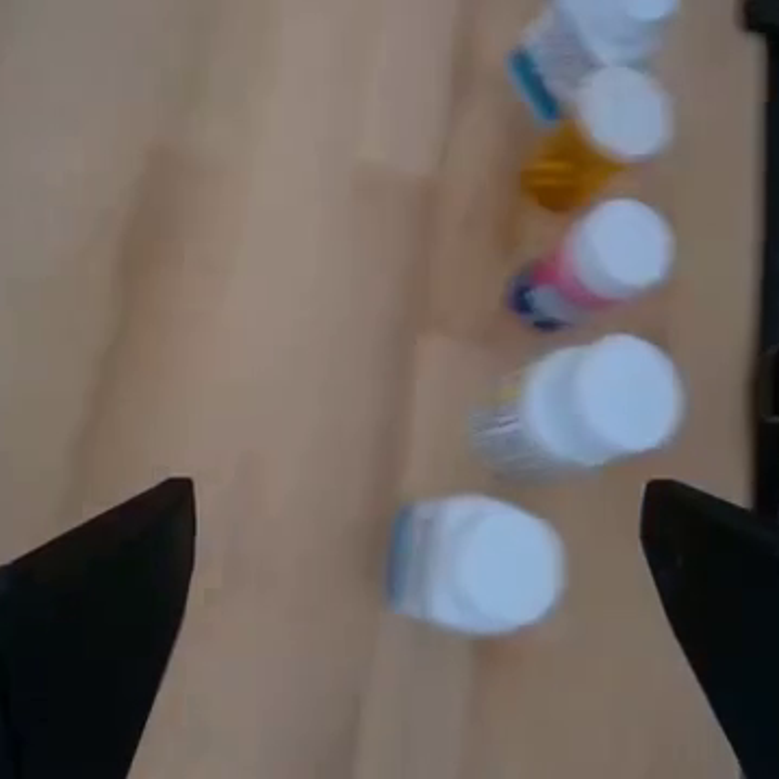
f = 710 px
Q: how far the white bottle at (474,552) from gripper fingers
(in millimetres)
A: 143 mm
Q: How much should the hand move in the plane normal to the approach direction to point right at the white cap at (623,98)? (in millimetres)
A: right 108 mm, then up 74 mm
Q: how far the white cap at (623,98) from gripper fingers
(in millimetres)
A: 283 mm
